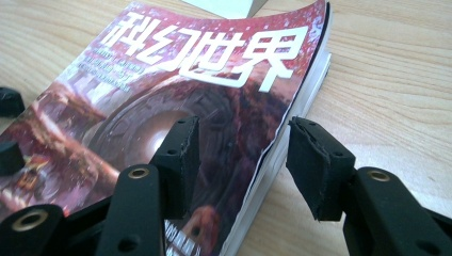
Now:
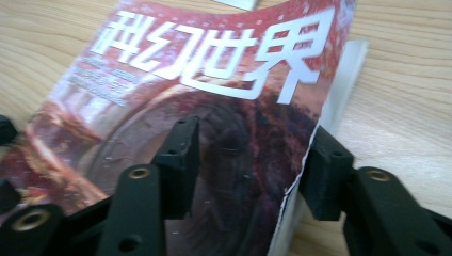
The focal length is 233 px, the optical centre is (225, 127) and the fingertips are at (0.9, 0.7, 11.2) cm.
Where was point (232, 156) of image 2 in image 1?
[219, 130]
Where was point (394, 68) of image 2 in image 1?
[350, 79]
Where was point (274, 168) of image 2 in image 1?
[253, 137]
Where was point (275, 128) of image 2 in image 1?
[256, 109]
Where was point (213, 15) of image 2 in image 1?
[211, 20]
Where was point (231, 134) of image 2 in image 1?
[219, 113]
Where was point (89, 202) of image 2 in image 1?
[91, 169]
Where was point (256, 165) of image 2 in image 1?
[238, 136]
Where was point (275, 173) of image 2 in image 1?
[254, 141]
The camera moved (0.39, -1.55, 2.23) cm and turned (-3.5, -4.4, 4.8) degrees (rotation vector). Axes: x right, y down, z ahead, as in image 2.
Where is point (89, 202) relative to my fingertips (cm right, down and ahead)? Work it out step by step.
In image 1: (91, 169)
Lens distortion: small
With the camera's turn undone = (91, 169) rotated by (3.5, 4.4, -4.8) degrees = (118, 163)
Disparity in y = 163 - 202 = -39 px
Pixels from centre = 163 - 127 = 36 px
Depth = (focal length · move down - pixels from centre · move ahead) / disparity = (233 · (-1.55) - 36 · 2.23) / (-39) = (-361.15 - 80.28) / (-39) = -441.43 / (-39) = 11.3 cm
Right of the camera = (x - centre x) · depth / focal length = (89 - 225) · 11.3 / 233 = -6.6 cm
Down from the camera = (y - centre y) · depth / focal length = (202 - 127) · 11.3 / 233 = 3.6 cm
From the fingertips = (right, down, depth) - fingertips = (-6.6, 3.6, 11.3) - (0.9, 0.7, 11.2) = (-7.5, 2.9, 0.1) cm
Between the fingers? no
